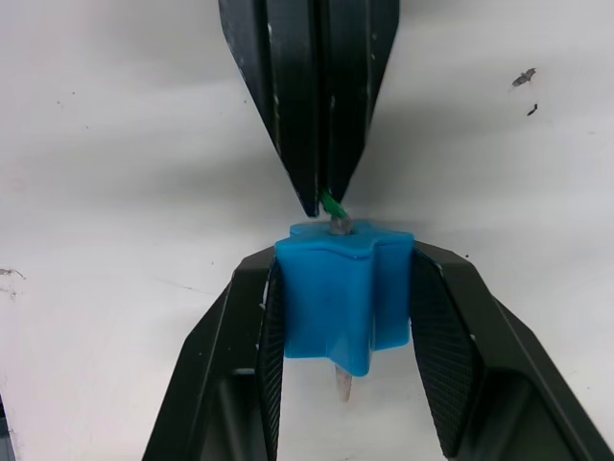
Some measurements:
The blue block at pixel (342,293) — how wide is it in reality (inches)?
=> Roughly 1in.
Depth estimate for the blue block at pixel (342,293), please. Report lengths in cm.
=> Roughly 8cm.
